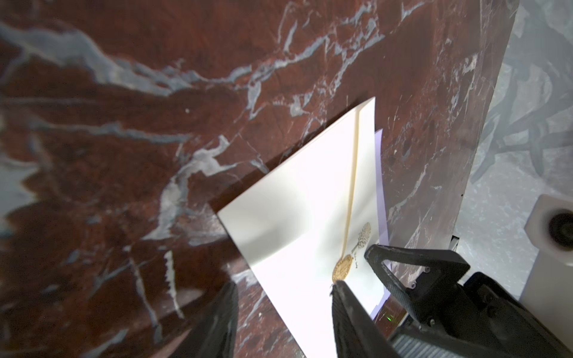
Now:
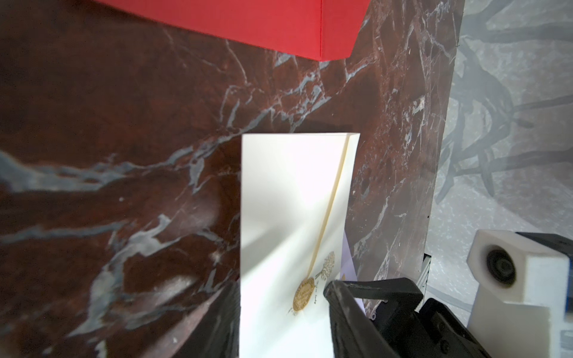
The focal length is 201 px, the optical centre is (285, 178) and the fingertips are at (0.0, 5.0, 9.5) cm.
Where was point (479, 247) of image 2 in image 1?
[541, 213]
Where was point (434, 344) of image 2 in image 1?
[479, 310]
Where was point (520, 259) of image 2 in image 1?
out of view
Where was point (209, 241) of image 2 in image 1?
[261, 174]
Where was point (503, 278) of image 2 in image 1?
[566, 241]
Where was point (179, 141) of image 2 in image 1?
[240, 57]
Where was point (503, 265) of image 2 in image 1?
[569, 229]
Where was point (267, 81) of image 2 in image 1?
[325, 4]
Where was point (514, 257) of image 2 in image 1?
out of view
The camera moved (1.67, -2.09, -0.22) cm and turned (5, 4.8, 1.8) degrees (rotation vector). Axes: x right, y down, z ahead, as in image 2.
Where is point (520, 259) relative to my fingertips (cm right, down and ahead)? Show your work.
Match in image 1: out of view, so can't triangulate
Estimated depth ≈ 10.5 cm
Right of the camera ≈ 12.3 cm
Down from the camera ≈ 4.0 cm
From the fingertips = (right, down, depth) - fingertips = (12.3, 4.0, 10.5) - (0.0, 5.0, 9.5) = (12.3, -1.0, 1.0) cm
Between the fingers? no
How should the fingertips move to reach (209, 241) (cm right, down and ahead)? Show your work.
Match in image 1: (261, 174)
Lens distortion: small
Corrected for the turn = (261, 174) rotated by (-5, -4.8, -1.8) degrees = (244, 193)
Parallax in y = 193 - 241 = -48 px
Pixels from centre = 193 - 178 = 15 px
Depth = (focal length · move down - pixels from centre · move ahead) / parallax = (201 · (-2.09) - 15 · (-0.22)) / (-48) = (-420.09 - (-3.3)) / (-48) = -416.79 / (-48) = 8.7 cm
Right of the camera = (x - centre x) · depth / focal length = (209 - 285) · 8.7 / 201 = -3.3 cm
Down from the camera = (y - centre y) · depth / focal length = (241 - 178) · 8.7 / 201 = 2.7 cm
From the fingertips = (right, down, depth) - fingertips = (-3.3, 2.7, 8.7) - (0.0, 5.0, 9.5) = (-3.3, -2.3, -0.8) cm
Between the fingers? no
